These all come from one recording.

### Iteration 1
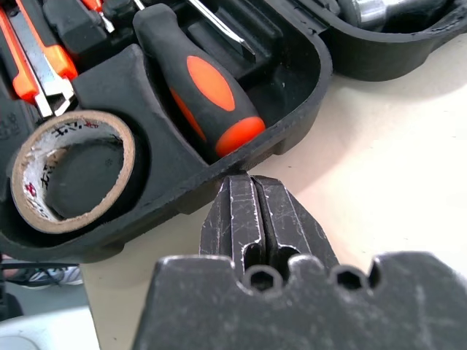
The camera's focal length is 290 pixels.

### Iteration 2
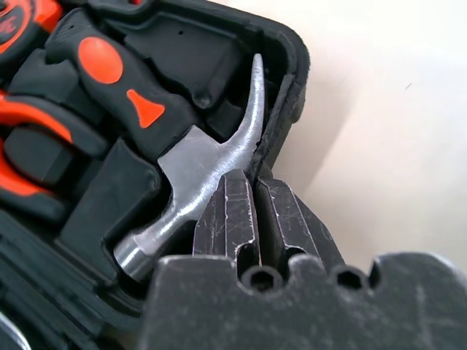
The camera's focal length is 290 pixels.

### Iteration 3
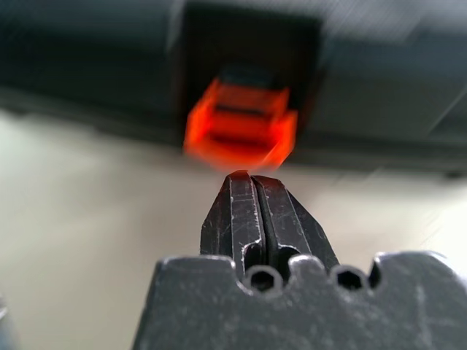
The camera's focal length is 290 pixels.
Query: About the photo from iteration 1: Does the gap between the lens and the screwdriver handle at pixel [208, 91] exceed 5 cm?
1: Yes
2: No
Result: 1
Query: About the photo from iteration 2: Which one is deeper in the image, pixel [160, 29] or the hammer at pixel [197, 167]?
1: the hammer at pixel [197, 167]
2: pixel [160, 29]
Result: 2
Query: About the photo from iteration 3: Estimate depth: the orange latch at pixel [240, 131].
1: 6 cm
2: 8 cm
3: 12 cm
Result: 2
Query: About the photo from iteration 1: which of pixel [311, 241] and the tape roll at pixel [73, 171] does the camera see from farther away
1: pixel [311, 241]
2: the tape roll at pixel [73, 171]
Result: 2
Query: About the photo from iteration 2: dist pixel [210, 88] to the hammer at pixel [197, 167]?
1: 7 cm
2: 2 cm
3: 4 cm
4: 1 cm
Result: 3
